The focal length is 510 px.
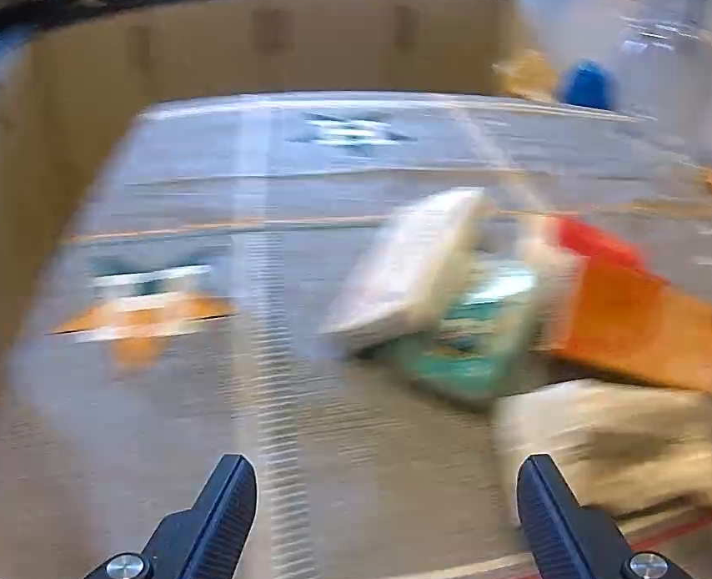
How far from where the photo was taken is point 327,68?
4.760 feet

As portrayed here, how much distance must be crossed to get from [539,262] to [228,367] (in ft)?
0.538

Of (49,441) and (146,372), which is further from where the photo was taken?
(146,372)

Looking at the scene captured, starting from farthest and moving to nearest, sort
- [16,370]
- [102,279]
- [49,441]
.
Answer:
[102,279] → [16,370] → [49,441]

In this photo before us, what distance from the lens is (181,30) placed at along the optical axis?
4.292ft

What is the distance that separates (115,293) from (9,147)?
1215 millimetres

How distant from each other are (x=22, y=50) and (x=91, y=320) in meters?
1.380

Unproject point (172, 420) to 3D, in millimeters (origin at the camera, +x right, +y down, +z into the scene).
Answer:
(-80, 55, 208)

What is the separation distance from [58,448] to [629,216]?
416 mm

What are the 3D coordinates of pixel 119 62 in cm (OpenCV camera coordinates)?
(-71.9, -69.6, 132.6)

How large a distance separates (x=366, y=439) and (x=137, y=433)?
0.099 m

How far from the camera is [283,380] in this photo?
229 mm

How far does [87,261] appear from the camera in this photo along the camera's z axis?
0.976ft

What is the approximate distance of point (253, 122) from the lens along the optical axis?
1.577ft

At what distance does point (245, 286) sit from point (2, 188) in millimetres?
1208

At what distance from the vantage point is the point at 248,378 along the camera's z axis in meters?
0.229

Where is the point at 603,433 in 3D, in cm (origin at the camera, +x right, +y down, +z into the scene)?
(8.8, 5.1, 16.3)

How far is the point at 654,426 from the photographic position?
174mm

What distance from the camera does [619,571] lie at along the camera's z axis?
6.8 cm

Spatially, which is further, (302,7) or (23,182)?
(302,7)

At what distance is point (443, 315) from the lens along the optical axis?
23.5cm

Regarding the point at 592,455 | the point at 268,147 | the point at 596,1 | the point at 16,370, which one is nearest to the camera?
the point at 592,455

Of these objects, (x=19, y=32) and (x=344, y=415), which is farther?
(x=19, y=32)
